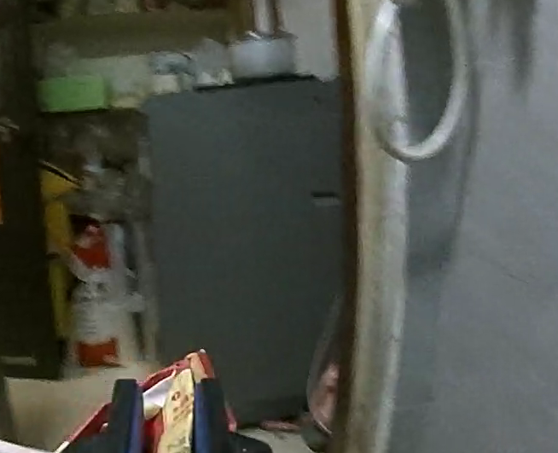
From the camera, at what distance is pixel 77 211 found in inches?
64.29

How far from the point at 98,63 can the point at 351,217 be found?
1.432m

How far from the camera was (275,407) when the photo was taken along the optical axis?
1.283 metres

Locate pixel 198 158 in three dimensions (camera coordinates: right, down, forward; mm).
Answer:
(-172, -149, 1121)

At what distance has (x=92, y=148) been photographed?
5.639 ft

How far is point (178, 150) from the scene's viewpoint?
1103 mm

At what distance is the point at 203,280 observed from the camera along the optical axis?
3.817ft

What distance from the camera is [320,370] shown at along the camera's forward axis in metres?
1.252

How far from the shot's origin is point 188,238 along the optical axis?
113.8cm

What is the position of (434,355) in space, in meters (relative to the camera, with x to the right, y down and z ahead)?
(0.294, 0.227, 0.917)

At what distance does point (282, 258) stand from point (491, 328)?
22.18 inches

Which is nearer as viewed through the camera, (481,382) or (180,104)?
(481,382)

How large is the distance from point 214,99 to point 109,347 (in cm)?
94.7

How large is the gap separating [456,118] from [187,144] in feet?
1.924

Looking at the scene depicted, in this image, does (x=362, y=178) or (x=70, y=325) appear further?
(x=70, y=325)

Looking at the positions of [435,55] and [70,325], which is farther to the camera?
[70,325]

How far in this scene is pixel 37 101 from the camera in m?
1.634

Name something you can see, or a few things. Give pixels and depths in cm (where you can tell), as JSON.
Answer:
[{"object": "hose", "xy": [459, 41], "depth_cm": 70.6}, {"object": "grey cabinet", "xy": [242, 236], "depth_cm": 117.9}, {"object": "open doorway", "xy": [140, 108]}]
